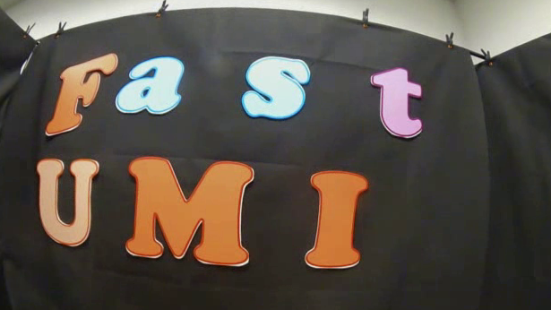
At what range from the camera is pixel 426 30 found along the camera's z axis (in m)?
1.482

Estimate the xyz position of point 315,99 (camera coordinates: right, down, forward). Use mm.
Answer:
(120, -197, 879)

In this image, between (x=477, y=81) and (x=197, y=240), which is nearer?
(x=197, y=240)

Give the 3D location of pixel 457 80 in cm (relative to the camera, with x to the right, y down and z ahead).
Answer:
(71.0, -38.4, 97.0)

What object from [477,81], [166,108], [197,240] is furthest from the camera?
[477,81]

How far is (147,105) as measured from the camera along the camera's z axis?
0.845 metres

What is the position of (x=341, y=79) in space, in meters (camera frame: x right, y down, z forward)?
(0.207, -0.290, 0.908)

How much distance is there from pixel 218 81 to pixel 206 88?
4.4 centimetres

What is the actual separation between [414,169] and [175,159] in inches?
29.05

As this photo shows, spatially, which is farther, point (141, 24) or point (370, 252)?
point (141, 24)

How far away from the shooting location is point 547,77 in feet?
2.130

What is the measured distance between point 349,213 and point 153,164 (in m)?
0.597

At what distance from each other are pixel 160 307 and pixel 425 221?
0.890m

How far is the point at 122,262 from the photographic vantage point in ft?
2.392

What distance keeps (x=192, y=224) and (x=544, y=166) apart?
112.3 cm

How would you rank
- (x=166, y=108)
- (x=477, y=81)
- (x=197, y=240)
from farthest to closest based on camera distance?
(x=477, y=81) → (x=166, y=108) → (x=197, y=240)

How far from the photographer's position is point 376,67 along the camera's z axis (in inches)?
36.82

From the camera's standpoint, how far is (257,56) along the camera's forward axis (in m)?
0.908

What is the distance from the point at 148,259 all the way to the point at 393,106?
3.093 ft

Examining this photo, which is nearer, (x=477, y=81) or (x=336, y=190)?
(x=336, y=190)

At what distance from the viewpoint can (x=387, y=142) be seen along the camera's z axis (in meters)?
0.864

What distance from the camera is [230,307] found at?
0.715 meters

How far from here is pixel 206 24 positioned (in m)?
0.930
